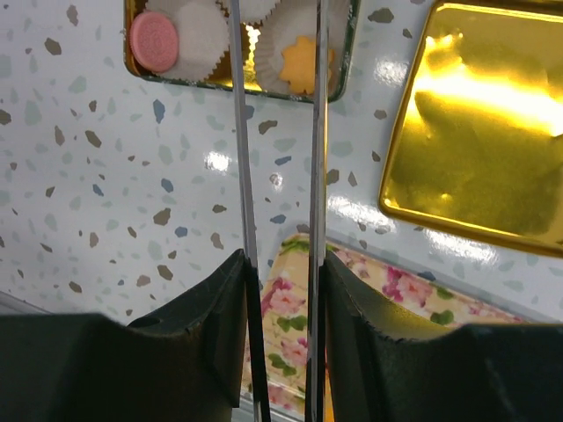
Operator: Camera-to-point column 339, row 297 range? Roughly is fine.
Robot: About 9 cm.
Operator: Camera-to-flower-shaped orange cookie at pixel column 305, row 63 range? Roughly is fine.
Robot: About 27 cm.
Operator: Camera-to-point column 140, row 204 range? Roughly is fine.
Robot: About 37 cm.
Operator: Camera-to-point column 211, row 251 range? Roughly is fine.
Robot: About 37 cm.
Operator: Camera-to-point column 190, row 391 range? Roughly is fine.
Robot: About 6 cm.
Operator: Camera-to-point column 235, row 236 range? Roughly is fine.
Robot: About 36 cm.
